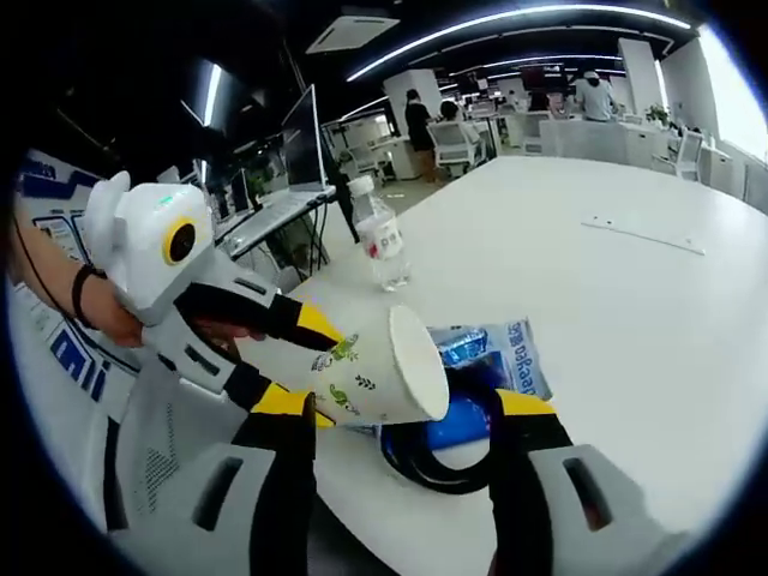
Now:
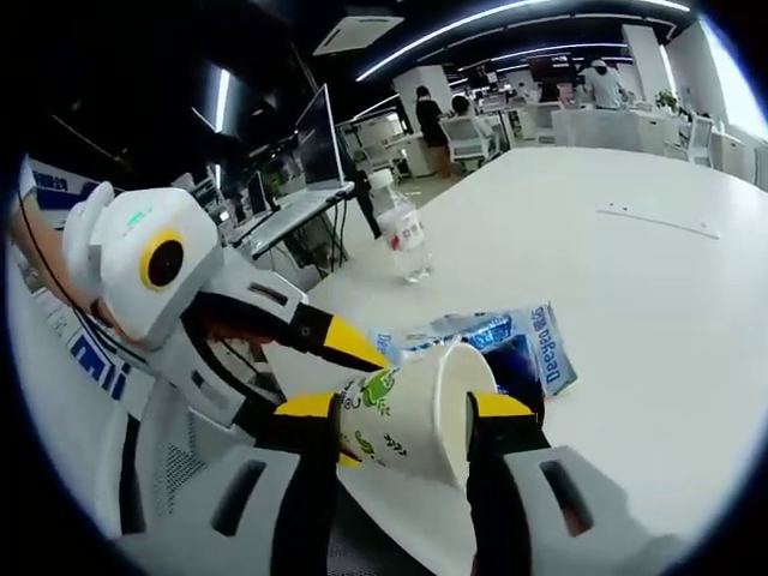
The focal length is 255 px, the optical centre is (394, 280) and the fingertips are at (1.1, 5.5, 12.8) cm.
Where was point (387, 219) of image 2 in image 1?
[365, 226]
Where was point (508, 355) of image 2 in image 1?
[482, 371]
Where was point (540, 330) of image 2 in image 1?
[516, 346]
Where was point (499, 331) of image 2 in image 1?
[475, 346]
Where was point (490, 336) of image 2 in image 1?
[465, 351]
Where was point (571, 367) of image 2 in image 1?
[546, 385]
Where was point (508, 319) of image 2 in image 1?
[484, 334]
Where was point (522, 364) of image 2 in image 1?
[496, 380]
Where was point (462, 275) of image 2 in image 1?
[440, 285]
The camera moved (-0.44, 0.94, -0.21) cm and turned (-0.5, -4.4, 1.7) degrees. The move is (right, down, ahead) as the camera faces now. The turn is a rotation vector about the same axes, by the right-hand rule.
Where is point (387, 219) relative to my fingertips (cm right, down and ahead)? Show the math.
In image 1: (365, 226)
Lens distortion: small
Without the rotation = (365, 226) rotated by (0.5, 4.4, -1.7) degrees = (383, 225)
Disparity in y = 225 - 219 = 6 px, too small to triangulate
Depth by eye ≈ 34.0 cm
Right of the camera ≈ -1.0 cm
Down from the camera ≈ -8.4 cm
Offset = (right, down, depth) - fingertips = (-1.0, -8.4, 34.0) - (1.1, 5.5, 12.8) = (-2.1, -13.9, 21.2) cm
Between the fingers? no
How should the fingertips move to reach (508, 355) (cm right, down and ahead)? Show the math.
In image 1: (482, 371)
Lens distortion: small
Without the rotation = (482, 371) rotated by (0.5, 4.4, -1.7) degrees = (507, 368)
Disparity in y = 368 - 355 = 13 px
Pixels from centre = 368 - 280 = 88 px
Depth = (focal length × move down - pixels from centre × move ahead) / disparity = (255 × 0.94 - 88 × (-0.21)) / 13 = (239.7 - (-18.48)) / 13 = 258.18 / 13 = 19.9 cm
Right of the camera ≈ 9.8 cm
Down from the camera ≈ 6.5 cm
Offset = (right, down, depth) - fingertips = (9.8, 6.5, 19.9) - (1.1, 5.5, 12.8) = (8.7, 1.0, 7.1) cm
Between the fingers? no
